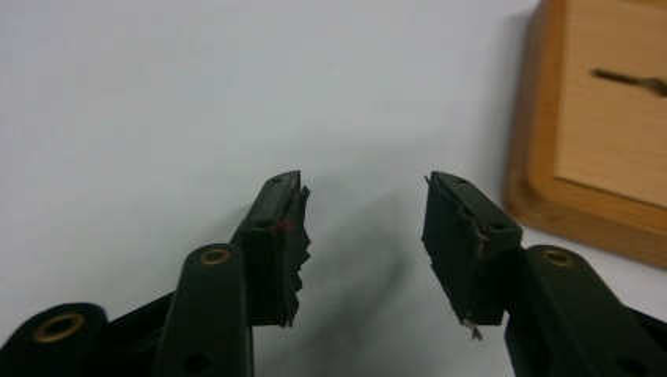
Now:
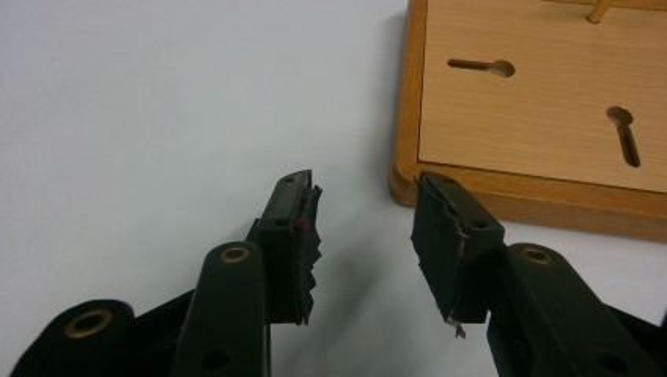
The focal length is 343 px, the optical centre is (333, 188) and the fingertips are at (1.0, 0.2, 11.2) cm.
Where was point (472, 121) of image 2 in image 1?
[619, 142]
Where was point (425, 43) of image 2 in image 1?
[565, 47]
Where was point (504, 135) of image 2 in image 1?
[657, 163]
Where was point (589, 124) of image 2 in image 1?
out of view
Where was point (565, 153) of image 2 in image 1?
out of view
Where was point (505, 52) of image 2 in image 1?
[660, 70]
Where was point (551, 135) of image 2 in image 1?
out of view
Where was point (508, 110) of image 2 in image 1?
[663, 135]
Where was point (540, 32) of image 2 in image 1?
out of view
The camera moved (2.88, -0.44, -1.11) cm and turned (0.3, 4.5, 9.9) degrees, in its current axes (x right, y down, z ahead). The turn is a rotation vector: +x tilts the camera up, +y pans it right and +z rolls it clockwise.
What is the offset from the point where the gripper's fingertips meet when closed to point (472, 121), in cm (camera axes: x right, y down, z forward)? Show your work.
In image 1: (619, 142)
Lens distortion: small
With the camera's turn undone = (619, 142) rotated by (-0.3, -4.5, -9.9) degrees = (565, 103)
Shift in x = 565 − 472 = 93 px
Pixels from centre = 565 − 333 = 232 px
Depth = (focal length × move right − pixels from centre × move ahead) ÷ shift = (343 × 2.88 − 232 × (-1.11)) ÷ 93 = (987.84 − (-257.52)) ÷ 93 = 1245.36 ÷ 93 = 13.4 cm
Right of the camera = (x − centre x) × depth ÷ focal length = (472 − 333) × 13.4 ÷ 343 = 5.4 cm
Down from the camera = (y − centre y) × depth ÷ focal length = (121 − 188) × 13.4 ÷ 343 = -2.6 cm
Offset = (right, down, depth) − fingertips = (5.4, -2.6, 13.4) − (1.0, 0.2, 11.2) = (4.4, -2.8, 2.2) cm
Is that point where the fingertips would close? no
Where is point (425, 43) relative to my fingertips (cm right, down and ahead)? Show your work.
In image 1: (565, 47)
Lens distortion: small
With the camera's turn undone = (565, 47) rotated by (-0.3, -4.5, -9.9) degrees = (502, 22)
Shift in x = 502 − 425 = 77 px
Pixels from centre = 502 − 333 = 169 px
Depth = (focal length × move right − pixels from centre × move ahead) ÷ shift = (343 × 2.88 − 169 × (-1.11)) ÷ 77 = (987.84 − (-187.59)) ÷ 77 = 1175.43 ÷ 77 = 15.3 cm
Right of the camera = (x − centre x) × depth ÷ focal length = (425 − 333) × 15.3 ÷ 343 = 4.1 cm
Down from the camera = (y − centre y) × depth ÷ focal length = (43 − 188) × 15.3 ÷ 343 = -6.5 cm
Offset = (right, down, depth) − fingertips = (4.1, -6.5, 15.3) − (1.0, 0.2, 11.2) = (3.1, -6.7, 4.1) cm
Is that point where the fingertips would close? no
